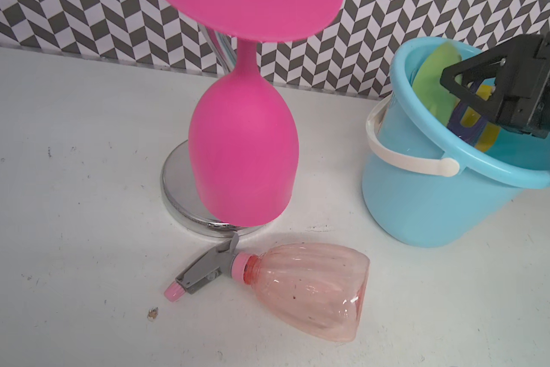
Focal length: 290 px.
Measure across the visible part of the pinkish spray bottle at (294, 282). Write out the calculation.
Physical span ~ 17.9 cm
Endpoints: (197, 258), (363, 300)
Span in pixels = sqrt((363 - 197)**2 + (300 - 258)**2) = 171 px
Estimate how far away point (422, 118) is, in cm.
26.2
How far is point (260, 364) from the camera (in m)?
0.286
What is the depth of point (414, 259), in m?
0.403
